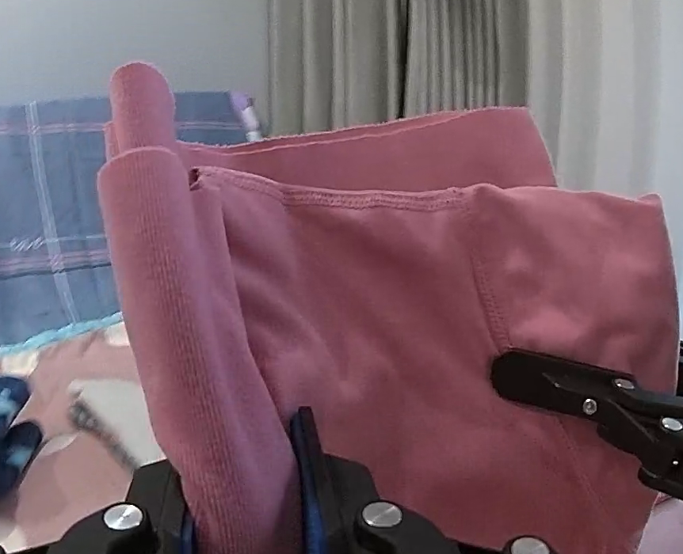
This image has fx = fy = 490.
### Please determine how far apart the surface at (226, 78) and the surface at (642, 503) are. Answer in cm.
The distance is about 156 cm.

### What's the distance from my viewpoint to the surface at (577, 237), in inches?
6 in, roughly.

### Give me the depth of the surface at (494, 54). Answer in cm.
The depth is 108 cm.

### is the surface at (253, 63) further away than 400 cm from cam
no

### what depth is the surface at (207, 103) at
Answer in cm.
Depth: 127 cm.

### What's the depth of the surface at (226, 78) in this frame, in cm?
About 144 cm from the camera.

